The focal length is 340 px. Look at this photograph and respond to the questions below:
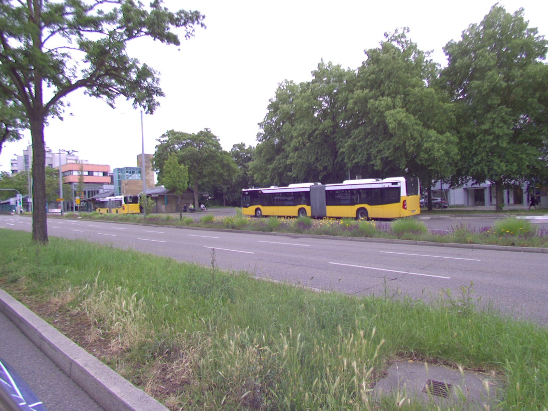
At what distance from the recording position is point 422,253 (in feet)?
35.3

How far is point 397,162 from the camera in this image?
25752 millimetres

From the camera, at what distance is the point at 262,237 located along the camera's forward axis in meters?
18.2

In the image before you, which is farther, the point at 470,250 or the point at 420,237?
the point at 420,237

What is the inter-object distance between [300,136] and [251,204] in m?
8.27

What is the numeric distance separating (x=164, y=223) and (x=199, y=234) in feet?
28.4

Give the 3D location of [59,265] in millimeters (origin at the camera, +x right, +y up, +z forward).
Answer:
(-4912, -1329, 7887)

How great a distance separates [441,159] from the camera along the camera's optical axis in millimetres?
23861

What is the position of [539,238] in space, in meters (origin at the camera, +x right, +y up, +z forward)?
(8.97, -1.07, 11.42)

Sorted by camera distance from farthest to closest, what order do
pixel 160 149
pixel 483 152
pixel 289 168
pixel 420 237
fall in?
pixel 160 149 → pixel 289 168 → pixel 483 152 → pixel 420 237

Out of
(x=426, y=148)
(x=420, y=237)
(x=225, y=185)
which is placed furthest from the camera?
(x=225, y=185)

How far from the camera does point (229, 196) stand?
77.5 meters

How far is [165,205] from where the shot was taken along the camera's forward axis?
5633 centimetres

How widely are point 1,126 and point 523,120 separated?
32.2m

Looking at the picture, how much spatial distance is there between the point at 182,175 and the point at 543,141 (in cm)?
2846

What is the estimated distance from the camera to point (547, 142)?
84.3 feet

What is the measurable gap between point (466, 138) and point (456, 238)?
16.7 m

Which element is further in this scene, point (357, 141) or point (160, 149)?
point (160, 149)

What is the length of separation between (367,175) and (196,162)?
96.3 feet

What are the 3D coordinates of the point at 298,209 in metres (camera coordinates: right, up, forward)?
(2.17, -0.32, 30.05)

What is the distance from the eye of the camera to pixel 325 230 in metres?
17.3

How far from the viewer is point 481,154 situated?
2544cm
